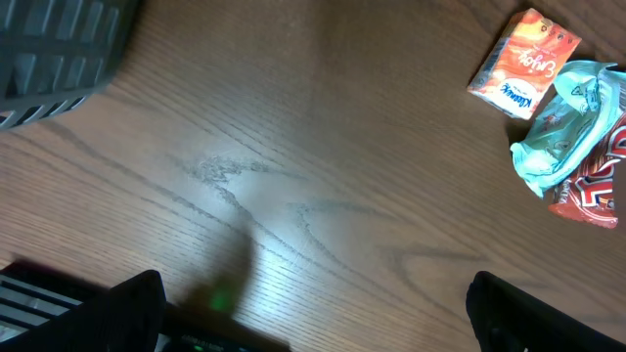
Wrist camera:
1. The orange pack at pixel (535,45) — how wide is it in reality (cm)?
The orange pack at pixel (535,45) measures 5.4 centimeters across.
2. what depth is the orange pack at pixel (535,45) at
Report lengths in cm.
The depth of the orange pack at pixel (535,45) is 25.2 centimeters.
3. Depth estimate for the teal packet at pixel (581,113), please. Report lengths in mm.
The teal packet at pixel (581,113) lies at roughly 267 millimeters from the camera.
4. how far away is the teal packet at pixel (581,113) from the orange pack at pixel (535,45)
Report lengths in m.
A string stretched from the orange pack at pixel (535,45) to the teal packet at pixel (581,113) would measure 0.073 meters.
